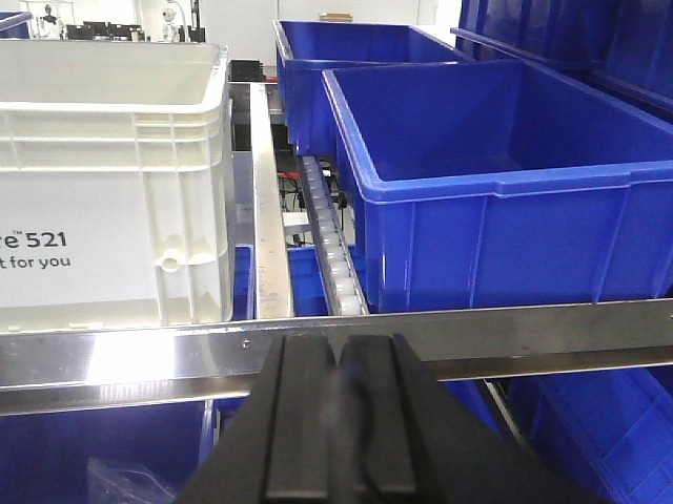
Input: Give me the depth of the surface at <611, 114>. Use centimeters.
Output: 65.4
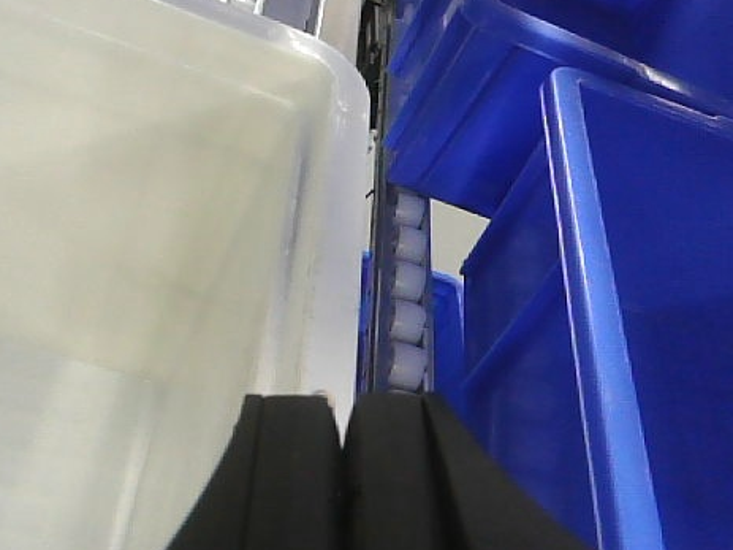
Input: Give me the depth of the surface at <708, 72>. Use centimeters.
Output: 76.6
